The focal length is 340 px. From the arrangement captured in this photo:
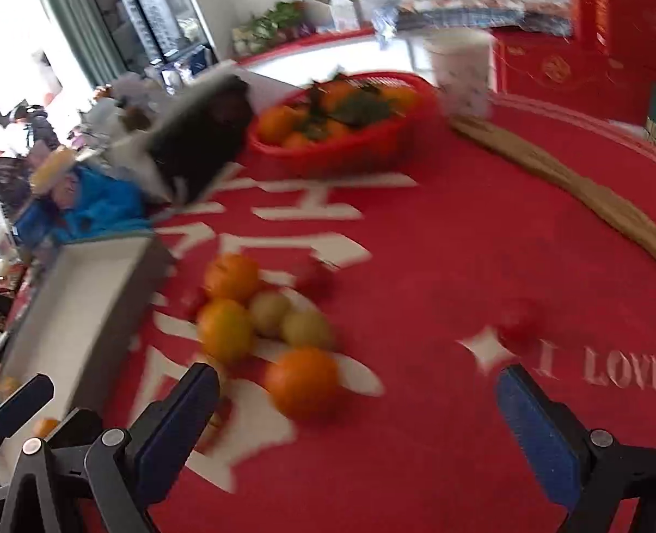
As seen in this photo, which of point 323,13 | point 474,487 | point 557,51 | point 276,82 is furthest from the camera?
point 323,13

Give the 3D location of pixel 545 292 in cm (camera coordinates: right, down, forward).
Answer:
(11.9, 1.4, 15.7)

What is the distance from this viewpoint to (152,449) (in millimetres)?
65

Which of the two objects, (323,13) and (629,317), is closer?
(629,317)

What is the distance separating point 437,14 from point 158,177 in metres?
1.308

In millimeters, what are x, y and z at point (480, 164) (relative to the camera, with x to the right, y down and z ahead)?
(122, -83, 241)

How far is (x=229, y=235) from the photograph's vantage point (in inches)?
10.95

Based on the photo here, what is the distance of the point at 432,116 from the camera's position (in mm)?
313

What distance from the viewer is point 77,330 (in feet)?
0.875

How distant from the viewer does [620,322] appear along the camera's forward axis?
127mm

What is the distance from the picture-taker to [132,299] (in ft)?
0.769

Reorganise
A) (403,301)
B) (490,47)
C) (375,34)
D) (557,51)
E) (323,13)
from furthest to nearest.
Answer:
(323,13)
(375,34)
(557,51)
(490,47)
(403,301)

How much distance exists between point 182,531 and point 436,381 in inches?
6.43

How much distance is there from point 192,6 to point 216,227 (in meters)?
1.950

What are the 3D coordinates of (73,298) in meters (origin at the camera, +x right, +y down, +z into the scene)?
(-0.298, 0.035, 0.307)

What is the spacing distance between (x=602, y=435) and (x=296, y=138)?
0.922 feet

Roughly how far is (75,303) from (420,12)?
1.455 m

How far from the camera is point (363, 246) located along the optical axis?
0.726 ft

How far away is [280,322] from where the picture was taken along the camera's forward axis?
0.179m

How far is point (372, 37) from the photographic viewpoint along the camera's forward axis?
1254mm

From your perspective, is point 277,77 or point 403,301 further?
point 277,77

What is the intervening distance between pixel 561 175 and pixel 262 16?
6.516 feet

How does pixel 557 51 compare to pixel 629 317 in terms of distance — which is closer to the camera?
pixel 629 317
